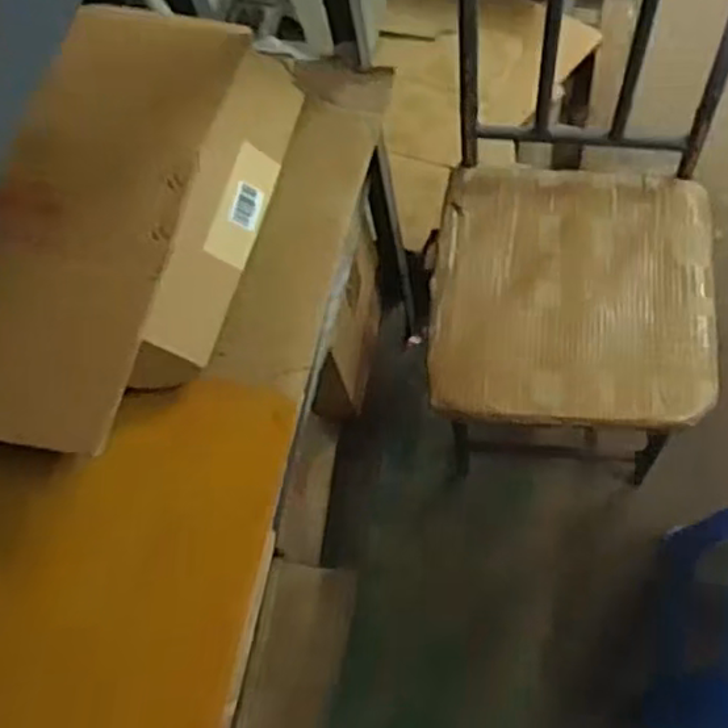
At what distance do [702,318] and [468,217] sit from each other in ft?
1.15

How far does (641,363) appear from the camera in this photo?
3.282 ft

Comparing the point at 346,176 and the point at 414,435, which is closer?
the point at 346,176

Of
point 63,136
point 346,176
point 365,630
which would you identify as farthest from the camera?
point 365,630

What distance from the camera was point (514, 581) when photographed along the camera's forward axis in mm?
1377

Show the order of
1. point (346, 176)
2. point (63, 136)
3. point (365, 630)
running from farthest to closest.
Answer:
point (365, 630), point (346, 176), point (63, 136)

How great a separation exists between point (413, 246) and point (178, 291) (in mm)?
788

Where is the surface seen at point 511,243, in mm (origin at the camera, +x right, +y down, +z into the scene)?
(211, -168, 1097)

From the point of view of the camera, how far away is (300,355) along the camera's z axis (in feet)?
2.81

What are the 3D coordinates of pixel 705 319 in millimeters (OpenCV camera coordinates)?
(460, -59, 1018)

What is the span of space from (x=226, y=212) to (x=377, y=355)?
0.59 meters

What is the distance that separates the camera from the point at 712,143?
172.4cm

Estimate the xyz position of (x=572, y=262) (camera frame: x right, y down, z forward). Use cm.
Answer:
(29.2, -14.1, 107.3)

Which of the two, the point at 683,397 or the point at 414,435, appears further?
the point at 414,435

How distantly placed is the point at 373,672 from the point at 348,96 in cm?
87.2

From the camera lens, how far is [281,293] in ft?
2.81

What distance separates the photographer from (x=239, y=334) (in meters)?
0.83

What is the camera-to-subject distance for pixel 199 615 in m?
0.71

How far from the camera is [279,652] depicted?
1194 millimetres

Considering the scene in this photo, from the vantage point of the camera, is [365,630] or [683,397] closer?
[683,397]

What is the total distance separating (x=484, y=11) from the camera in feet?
5.29

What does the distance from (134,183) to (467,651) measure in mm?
916

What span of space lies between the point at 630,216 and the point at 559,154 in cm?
56.1
